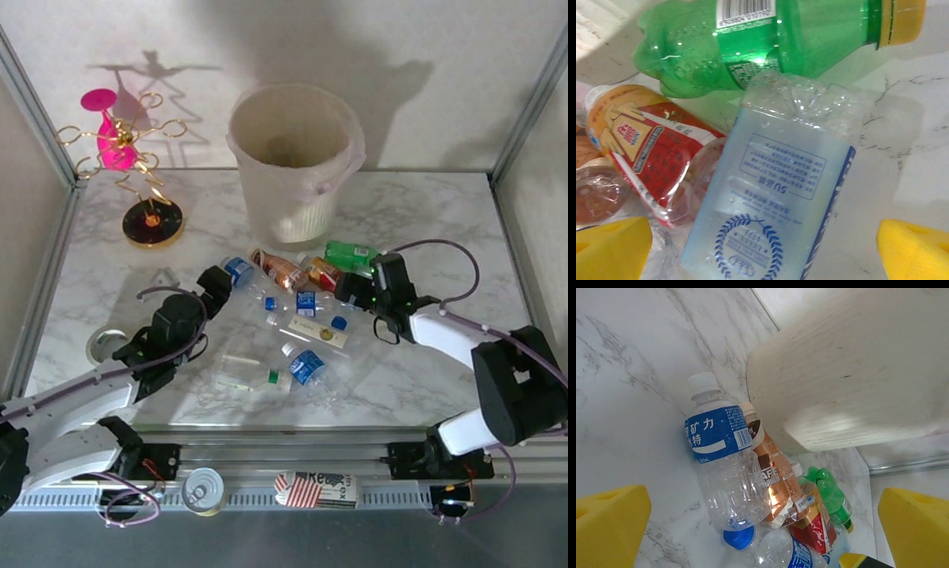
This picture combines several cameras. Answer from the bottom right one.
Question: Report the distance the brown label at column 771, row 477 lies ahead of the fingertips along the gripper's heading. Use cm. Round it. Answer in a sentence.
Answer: Counting only the direction the gripper points, the brown label at column 771, row 477 is ahead of the jaw tips by 14 centimetres.

